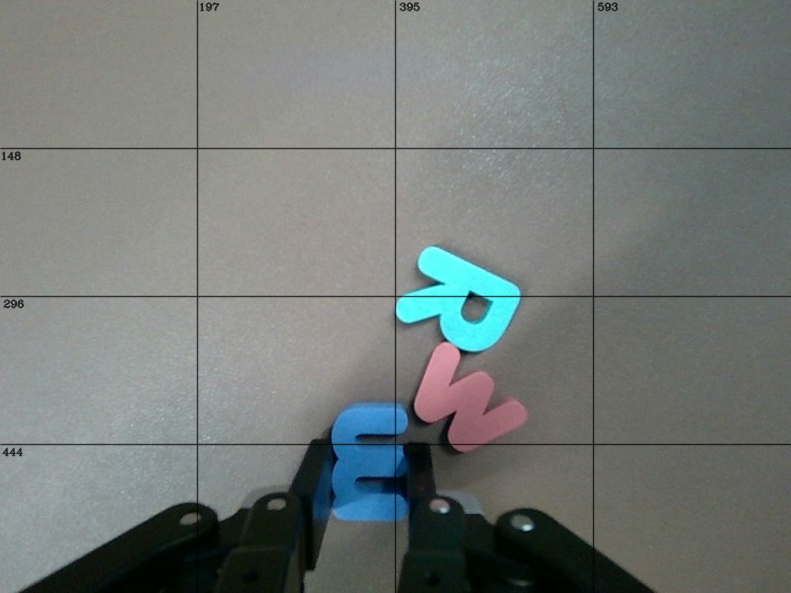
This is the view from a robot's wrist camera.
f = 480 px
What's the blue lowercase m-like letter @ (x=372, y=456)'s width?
Roughly 2.2 centimetres.
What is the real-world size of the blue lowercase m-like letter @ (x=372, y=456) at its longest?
Roughly 3.8 centimetres.
